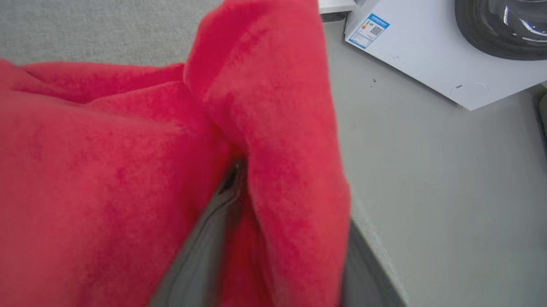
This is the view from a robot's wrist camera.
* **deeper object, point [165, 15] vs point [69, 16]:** Point [165, 15]
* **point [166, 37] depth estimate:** 14 centimeters
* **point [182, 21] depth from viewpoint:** 15 centimeters
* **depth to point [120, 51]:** 12 centimeters
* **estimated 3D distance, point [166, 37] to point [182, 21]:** 2 centimeters
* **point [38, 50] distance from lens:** 11 centimeters
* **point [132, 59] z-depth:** 12 centimeters
